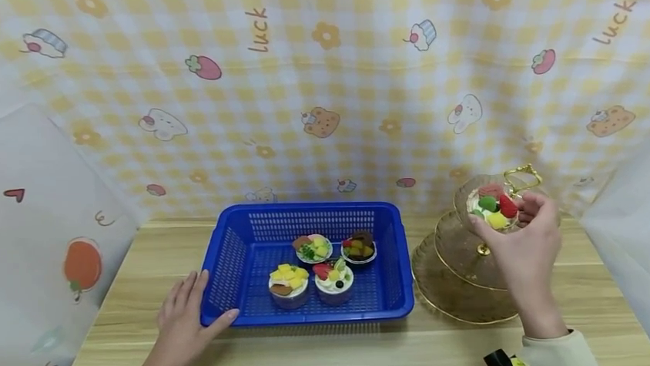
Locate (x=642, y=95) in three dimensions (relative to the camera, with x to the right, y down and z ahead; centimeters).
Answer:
(49.1, -15.2, 51.3)

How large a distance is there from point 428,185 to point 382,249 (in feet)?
0.572

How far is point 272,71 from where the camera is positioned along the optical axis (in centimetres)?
54.9

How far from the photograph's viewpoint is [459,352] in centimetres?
57.7

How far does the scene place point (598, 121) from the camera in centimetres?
56.6

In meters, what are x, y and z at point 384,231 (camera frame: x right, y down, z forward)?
(0.121, 0.110, 0.710)

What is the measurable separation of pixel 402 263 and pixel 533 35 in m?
0.427

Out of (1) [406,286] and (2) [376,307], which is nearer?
(1) [406,286]

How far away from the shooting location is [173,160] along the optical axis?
2.304ft

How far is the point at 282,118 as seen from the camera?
0.614 metres

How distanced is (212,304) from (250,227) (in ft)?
0.643

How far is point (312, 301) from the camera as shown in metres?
0.661

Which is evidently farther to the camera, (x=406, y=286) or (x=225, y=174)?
(x=225, y=174)

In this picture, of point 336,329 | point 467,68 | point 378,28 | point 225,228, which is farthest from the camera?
point 225,228

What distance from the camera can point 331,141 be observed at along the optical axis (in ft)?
2.161

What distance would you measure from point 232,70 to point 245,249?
381 mm

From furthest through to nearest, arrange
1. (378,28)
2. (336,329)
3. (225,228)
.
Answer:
(225,228) → (336,329) → (378,28)

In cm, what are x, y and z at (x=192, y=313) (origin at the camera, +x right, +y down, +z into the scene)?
(-19.5, 21.5, 54.4)

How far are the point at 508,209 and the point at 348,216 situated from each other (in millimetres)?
354

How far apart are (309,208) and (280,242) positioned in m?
0.112

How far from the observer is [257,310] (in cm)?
65.5

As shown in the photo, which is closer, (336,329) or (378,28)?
(378,28)

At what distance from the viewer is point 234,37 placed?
51.0 cm
